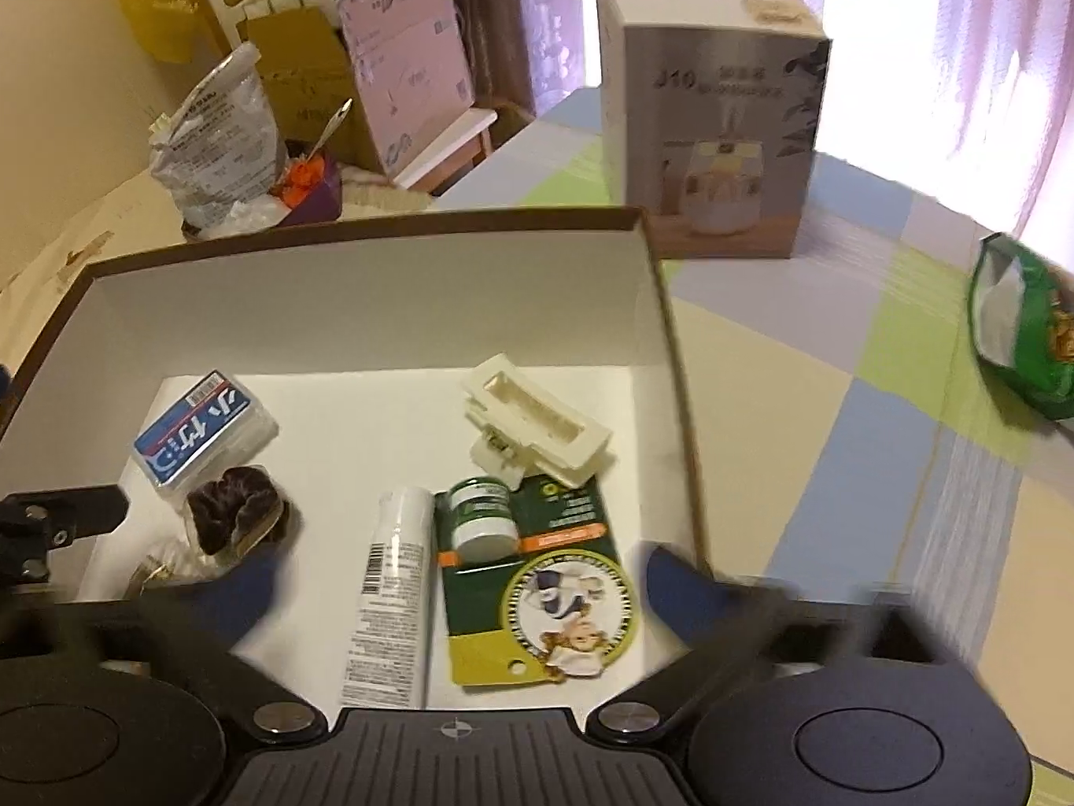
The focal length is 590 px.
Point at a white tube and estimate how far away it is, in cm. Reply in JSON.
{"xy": [385, 674], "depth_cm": 24.8}
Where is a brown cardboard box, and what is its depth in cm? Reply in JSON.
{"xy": [402, 66], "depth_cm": 103.6}
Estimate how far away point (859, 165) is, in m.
0.442
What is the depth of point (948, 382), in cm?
29.2
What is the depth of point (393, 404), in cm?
35.9
